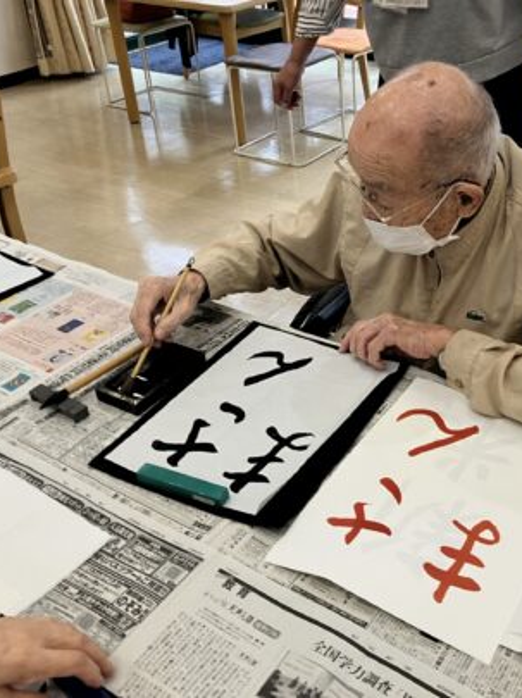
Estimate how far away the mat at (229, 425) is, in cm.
100.7
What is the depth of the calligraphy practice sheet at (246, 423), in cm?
100.7
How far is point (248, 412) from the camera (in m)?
1.004
